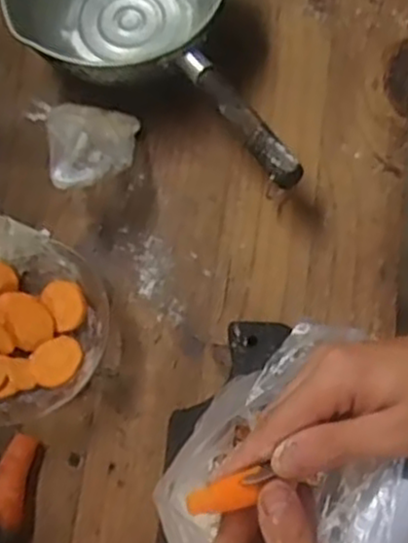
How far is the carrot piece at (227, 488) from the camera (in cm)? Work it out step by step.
Opposite edges: (185, 502), (269, 476)
Real size ≈ 4.0 cm
Size in pixels = √((269 - 185)² + (502 - 476)²) = 88 px
Focal length ≈ 730 px
Depth = focal length · real size / size in pixels = 730 · 4.0 / 88 = 33.2 cm
